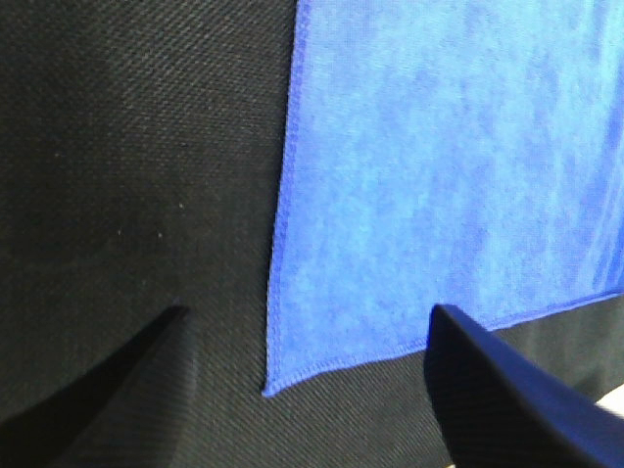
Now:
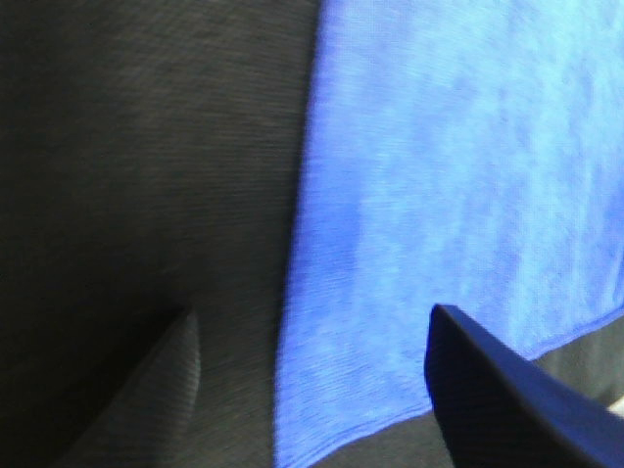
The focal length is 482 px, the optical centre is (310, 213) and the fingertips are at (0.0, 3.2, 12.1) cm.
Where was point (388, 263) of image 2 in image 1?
[361, 222]
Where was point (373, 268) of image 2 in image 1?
[347, 225]
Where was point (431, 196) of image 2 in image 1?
[398, 169]
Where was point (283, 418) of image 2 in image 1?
[271, 339]
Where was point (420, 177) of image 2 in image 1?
[388, 152]
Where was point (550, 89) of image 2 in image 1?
[512, 83]
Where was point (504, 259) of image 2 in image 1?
[473, 233]
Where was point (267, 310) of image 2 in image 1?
[258, 249]
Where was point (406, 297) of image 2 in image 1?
[378, 254]
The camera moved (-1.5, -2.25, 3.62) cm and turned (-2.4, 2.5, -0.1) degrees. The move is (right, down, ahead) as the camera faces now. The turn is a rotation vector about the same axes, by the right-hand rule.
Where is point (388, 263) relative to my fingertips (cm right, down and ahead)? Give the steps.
In image 1: (361, 222)
Lens distortion: small
Without the rotation = (361, 222) rotated by (2.4, -2.5, 0.1) degrees = (340, 202)
Disparity in y = 202 - 263 = -61 px
Pixels from centre = 202 - 213 = -11 px
Depth = (focal length * move down - pixels from centre * move ahead) / disparity = (482 * (-2.25) - (-11) * 3.62) / (-61) = (-1084.5 - (-39.82)) / (-61) = -1044.68 / (-61) = 17.1 cm
Right of the camera = (x - centre x) * depth / focal length = (388 - 310) * 17.1 / 482 = 2.8 cm
Down from the camera = (y - centre y) * depth / focal length = (263 - 213) * 17.1 / 482 = 1.8 cm
Offset = (right, down, depth) - fingertips = (2.8, 1.8, 17.1) - (0.0, 3.2, 12.1) = (2.8, -1.4, 5.0) cm
Between the fingers? no
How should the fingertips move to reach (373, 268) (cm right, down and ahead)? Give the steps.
In image 1: (347, 225)
Lens distortion: small
Without the rotation = (347, 225) rotated by (2.4, -2.5, 0.1) degrees = (326, 205)
Disparity in y = 205 - 268 = -63 px
Pixels from centre = 205 - 213 = -8 px
Depth = (focal length * move down - pixels from centre * move ahead) / disparity = (482 * (-2.25) - (-8) * 3.62) / (-63) = (-1084.5 - (-28.96)) / (-63) = -1055.54 / (-63) = 16.8 cm
Right of the camera = (x - centre x) * depth / focal length = (373 - 310) * 16.8 / 482 = 2.2 cm
Down from the camera = (y - centre y) * depth / focal length = (268 - 213) * 16.8 / 482 = 1.9 cm
Offset = (right, down, depth) - fingertips = (2.2, 1.9, 16.8) - (0.0, 3.2, 12.1) = (2.2, -1.3, 4.7) cm
Between the fingers? no
